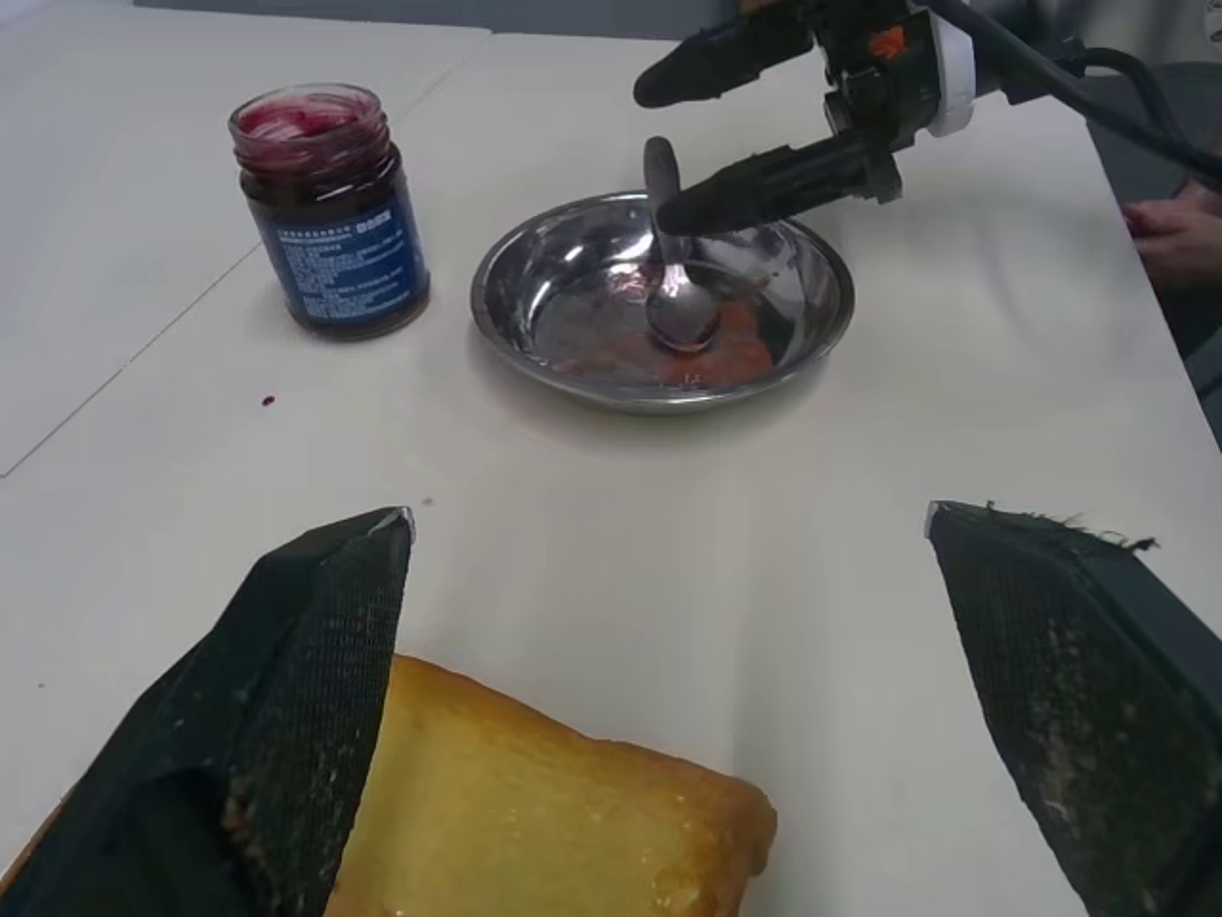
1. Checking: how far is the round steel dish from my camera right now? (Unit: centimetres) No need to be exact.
31 centimeters
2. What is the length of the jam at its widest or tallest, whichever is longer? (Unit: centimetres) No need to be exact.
9 centimeters
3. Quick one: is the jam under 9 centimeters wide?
yes
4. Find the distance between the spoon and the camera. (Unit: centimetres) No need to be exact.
30 centimeters
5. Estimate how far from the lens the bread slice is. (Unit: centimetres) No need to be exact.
15 centimeters
